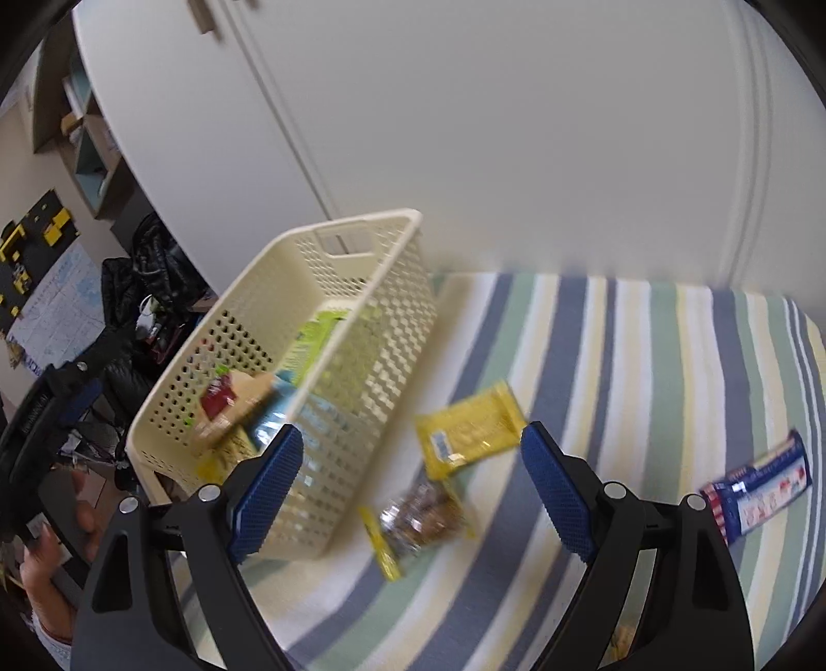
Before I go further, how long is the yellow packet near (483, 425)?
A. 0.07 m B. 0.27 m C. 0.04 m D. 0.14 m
A.
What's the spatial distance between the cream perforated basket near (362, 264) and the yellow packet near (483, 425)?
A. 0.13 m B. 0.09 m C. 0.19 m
C.
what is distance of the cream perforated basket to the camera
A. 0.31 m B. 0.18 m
A.
